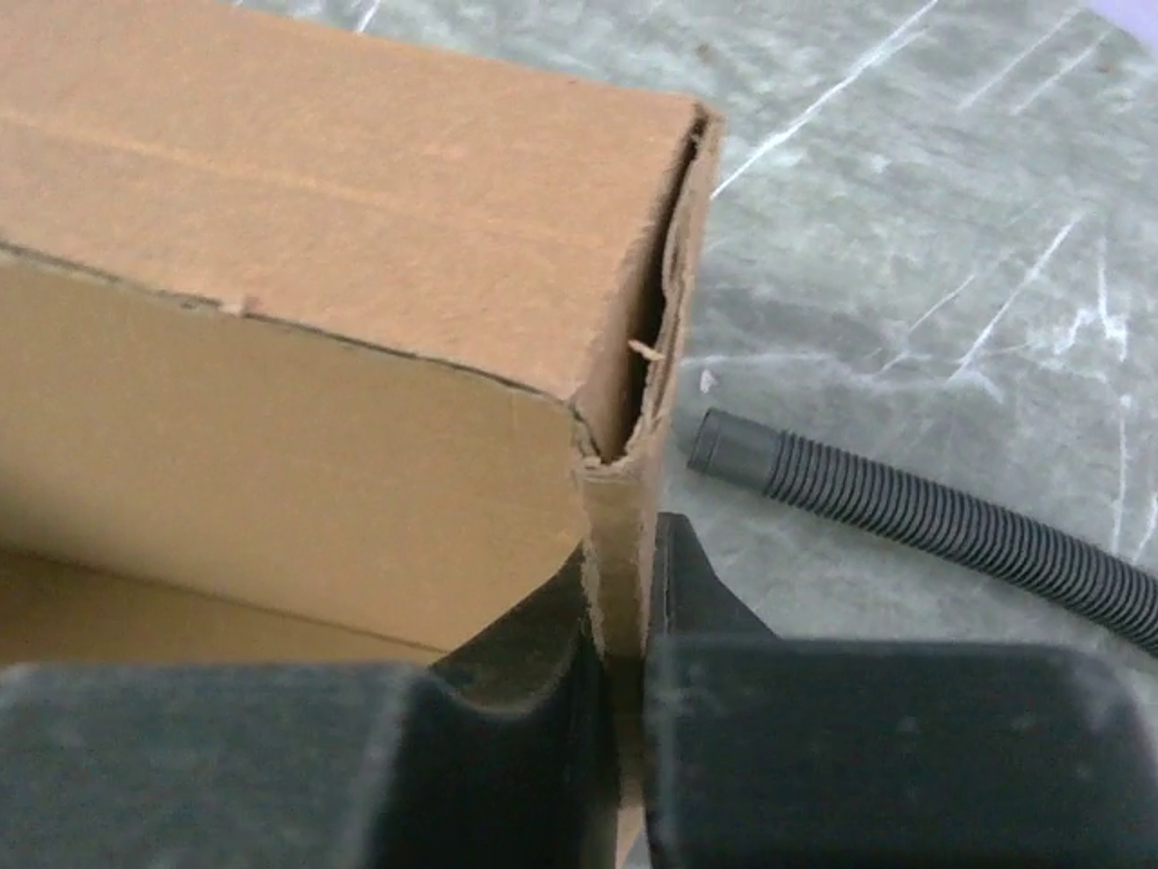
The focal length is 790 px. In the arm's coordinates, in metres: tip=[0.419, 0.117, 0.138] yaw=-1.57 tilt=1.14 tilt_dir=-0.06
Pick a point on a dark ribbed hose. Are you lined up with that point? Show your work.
Dark ribbed hose: at (793, 469)
Where the gripper would land, going straight down: (608, 579)
Offset right in the picture ~ 0.061 m
Offset up in the picture ~ 0.036 m
Picture right, in the arm's axes = (cos(yaw), sin(yaw)) = (cos(-1.57), sin(-1.57)) = (0.001, -1.000)
Picture up, in the arm's axes = (-sin(yaw), cos(yaw)) = (1.000, 0.001)
Move = offset right * picture right + offset up * picture up = 0.061 * (0.001, -1.000) + 0.036 * (1.000, 0.001) = (0.036, -0.061) m
Target = tip + move = (0.419, 0.117) + (0.036, -0.061) = (0.455, 0.056) m
Length of the move = sqrt(0.036**2 + (-0.061)**2) = 0.071 m
Lined up (within 0.02 m)? 0.071 >= 0.02, so no
